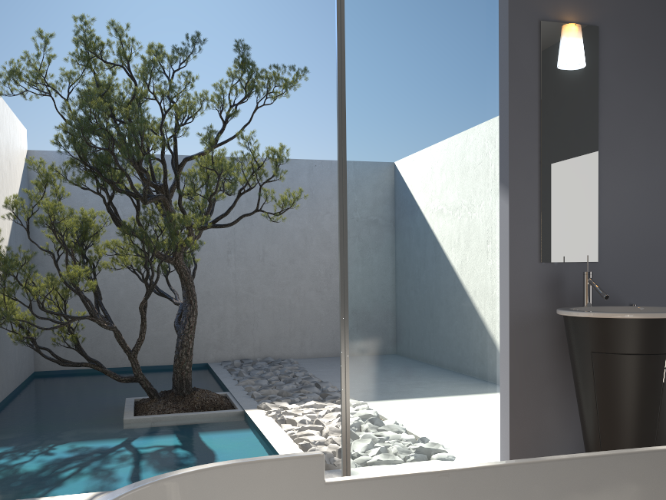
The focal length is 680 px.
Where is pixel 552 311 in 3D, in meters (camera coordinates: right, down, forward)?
(1.18, 0.33, 3.65)

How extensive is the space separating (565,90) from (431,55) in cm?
75

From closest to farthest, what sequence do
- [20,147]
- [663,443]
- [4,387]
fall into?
[663,443], [4,387], [20,147]

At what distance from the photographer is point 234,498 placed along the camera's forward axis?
159cm

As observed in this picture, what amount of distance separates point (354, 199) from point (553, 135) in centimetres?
113

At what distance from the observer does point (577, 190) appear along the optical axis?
370 centimetres

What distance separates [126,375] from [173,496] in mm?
7242

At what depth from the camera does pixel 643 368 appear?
3.03 m

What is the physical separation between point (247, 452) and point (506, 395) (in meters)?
1.90

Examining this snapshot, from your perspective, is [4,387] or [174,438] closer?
[174,438]

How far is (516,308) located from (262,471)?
229cm

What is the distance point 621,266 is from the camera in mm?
3780

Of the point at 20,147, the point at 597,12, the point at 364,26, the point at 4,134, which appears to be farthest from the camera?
the point at 20,147

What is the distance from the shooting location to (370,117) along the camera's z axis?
11.6 ft

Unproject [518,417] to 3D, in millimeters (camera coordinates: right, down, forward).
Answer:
(992, 894, 3573)

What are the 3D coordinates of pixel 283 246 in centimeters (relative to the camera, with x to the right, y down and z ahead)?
(-68, -4, 936)

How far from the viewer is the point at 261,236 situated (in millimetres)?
9275

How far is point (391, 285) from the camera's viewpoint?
352 cm

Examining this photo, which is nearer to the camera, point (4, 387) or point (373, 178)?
point (373, 178)

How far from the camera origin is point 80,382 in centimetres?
777

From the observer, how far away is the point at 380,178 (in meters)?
3.53

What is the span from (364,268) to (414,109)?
87 centimetres

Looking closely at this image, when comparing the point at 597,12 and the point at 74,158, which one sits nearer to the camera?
the point at 597,12
